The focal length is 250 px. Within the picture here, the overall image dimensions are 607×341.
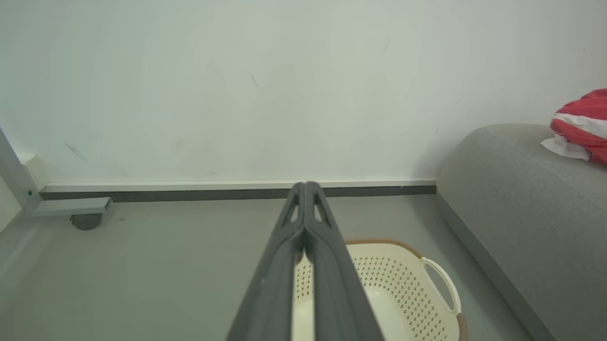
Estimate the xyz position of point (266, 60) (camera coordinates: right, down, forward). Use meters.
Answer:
(-0.085, -0.254, 0.588)

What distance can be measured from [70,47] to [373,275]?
813 mm

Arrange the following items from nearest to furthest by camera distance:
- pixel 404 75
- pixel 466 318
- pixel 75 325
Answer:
pixel 75 325, pixel 466 318, pixel 404 75

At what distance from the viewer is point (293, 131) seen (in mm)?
696

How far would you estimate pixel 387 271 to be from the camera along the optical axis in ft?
1.799

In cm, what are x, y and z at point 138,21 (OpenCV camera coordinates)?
(-33.4, -30.3, 50.3)

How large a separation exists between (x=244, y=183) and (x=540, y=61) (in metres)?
0.931

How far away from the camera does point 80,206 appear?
0.578 m

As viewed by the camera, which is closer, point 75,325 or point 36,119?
point 75,325

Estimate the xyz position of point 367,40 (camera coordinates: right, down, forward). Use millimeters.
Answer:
(152, -309, 605)

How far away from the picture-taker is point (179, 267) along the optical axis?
57.1 centimetres

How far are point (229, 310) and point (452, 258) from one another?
1.963 feet

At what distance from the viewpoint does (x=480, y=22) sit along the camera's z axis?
626mm

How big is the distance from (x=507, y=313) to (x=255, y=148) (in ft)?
2.436

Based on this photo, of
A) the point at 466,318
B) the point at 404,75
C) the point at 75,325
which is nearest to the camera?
the point at 75,325

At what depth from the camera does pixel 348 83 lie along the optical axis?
653 mm

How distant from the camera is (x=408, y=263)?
0.515m

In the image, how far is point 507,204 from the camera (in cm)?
53.6

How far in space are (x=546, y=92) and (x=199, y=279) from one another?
1135 mm

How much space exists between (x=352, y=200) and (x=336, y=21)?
1.730 ft

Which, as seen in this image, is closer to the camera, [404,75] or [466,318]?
[466,318]

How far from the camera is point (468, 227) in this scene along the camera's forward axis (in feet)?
2.080
